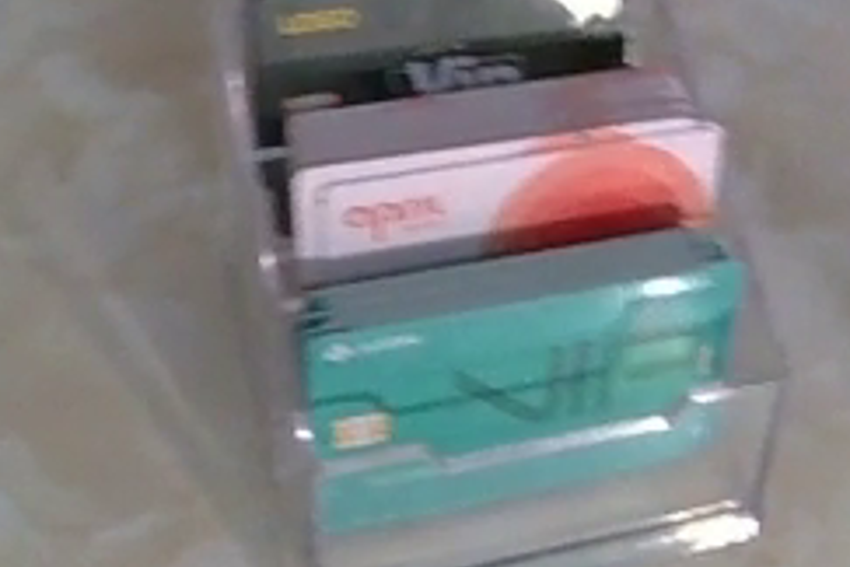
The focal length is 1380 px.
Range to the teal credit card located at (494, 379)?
roughly 11.0in
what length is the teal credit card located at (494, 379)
roughly 3.6in
